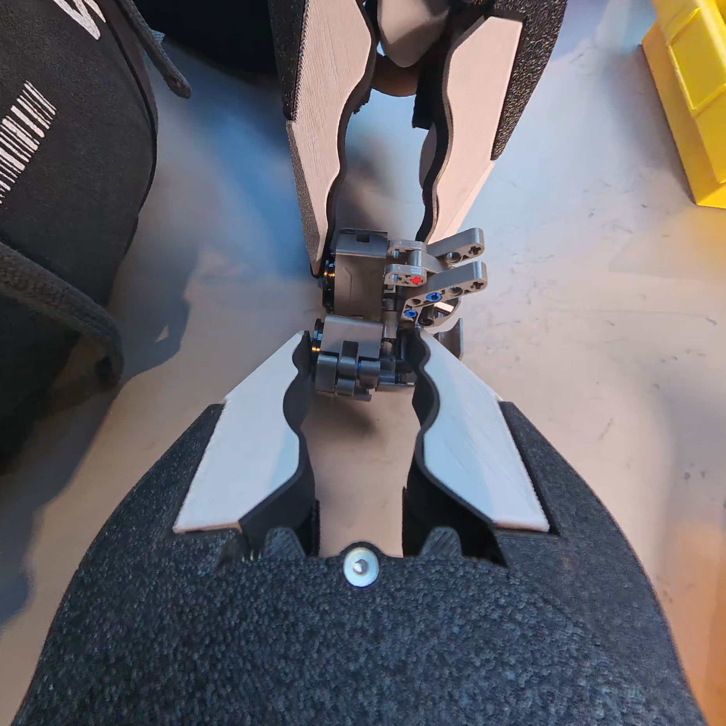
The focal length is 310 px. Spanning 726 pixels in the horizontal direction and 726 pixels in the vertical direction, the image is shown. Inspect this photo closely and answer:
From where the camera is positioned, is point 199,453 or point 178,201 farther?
point 178,201

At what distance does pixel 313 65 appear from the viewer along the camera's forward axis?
0.115m

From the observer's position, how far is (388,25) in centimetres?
12.6

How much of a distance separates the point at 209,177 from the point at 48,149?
0.315 feet

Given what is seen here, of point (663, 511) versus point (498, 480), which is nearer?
point (498, 480)

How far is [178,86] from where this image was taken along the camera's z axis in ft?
0.513

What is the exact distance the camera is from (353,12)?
0.108m

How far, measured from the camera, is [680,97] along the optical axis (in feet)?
0.842

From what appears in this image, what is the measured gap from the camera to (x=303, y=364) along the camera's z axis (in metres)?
0.123

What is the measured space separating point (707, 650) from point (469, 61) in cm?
29.7

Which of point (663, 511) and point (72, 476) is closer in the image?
point (72, 476)

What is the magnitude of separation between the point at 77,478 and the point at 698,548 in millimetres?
323

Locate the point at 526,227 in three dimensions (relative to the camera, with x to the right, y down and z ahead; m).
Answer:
(0.114, -0.094, 0.219)

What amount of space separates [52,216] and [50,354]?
0.053m

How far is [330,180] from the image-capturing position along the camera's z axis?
13.4 centimetres

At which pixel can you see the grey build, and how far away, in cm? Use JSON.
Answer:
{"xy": [367, 297], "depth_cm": 14.8}

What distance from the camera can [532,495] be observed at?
0.219ft

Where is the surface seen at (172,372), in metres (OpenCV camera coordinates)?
(-0.096, 0.005, 0.160)
